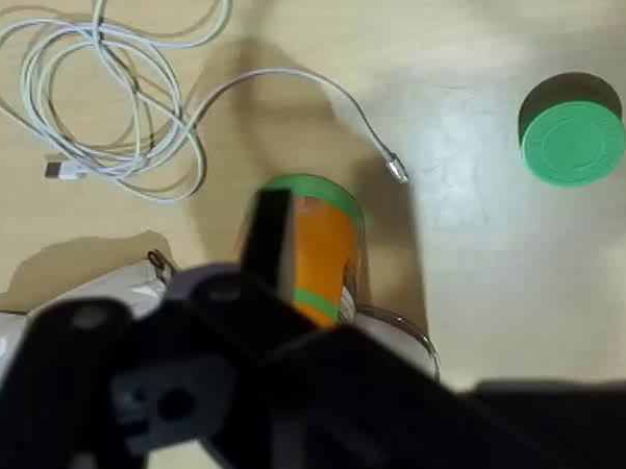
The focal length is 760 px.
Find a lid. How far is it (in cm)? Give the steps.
Position in the image: (575, 143)
Opposite edges: (521, 143), (625, 143)
Apparent size = 625 - 521 = 104 px
True size ~ 6.9 cm
Depth = focal length * true size / apparent size = 760 * 6.9 / 104 = 50.4 cm
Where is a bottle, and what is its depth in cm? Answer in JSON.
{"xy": [325, 247], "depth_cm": 50.3}
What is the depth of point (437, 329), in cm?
64.2
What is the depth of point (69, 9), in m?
0.503
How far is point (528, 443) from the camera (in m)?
0.077
